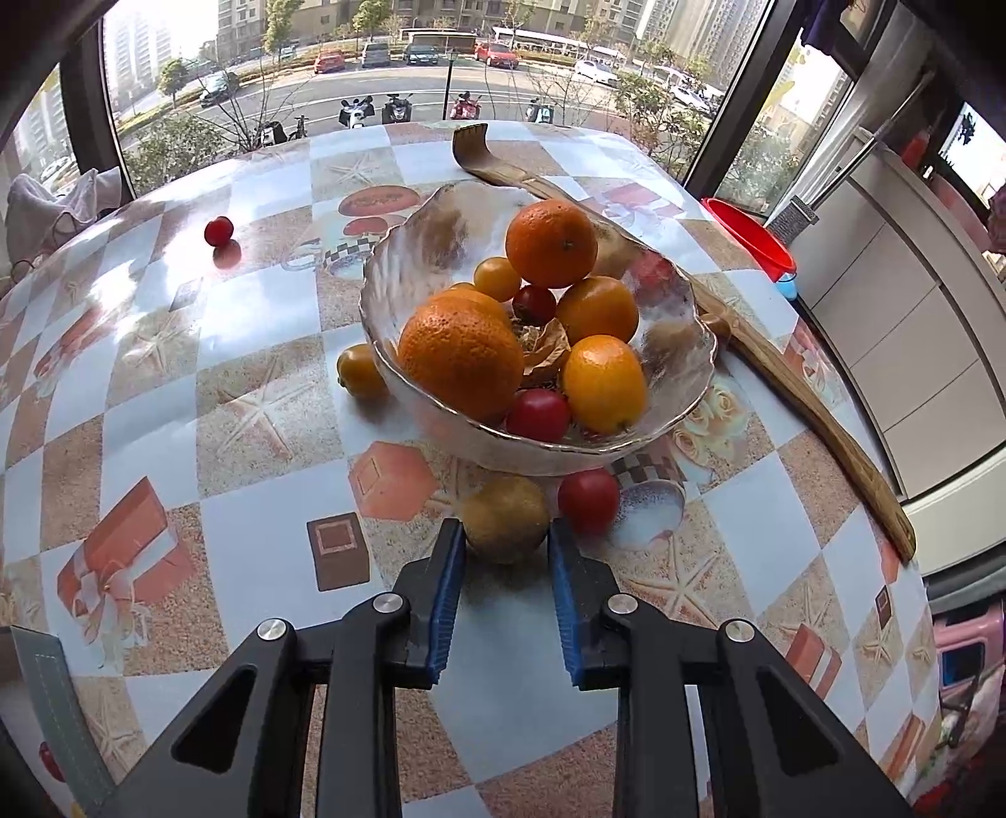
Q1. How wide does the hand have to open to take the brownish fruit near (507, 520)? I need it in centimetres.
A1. 2.8

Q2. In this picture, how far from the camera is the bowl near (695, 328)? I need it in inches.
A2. 5.4

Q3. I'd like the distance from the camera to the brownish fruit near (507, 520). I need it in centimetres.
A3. 11.1

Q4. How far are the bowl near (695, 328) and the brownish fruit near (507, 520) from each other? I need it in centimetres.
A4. 10.3

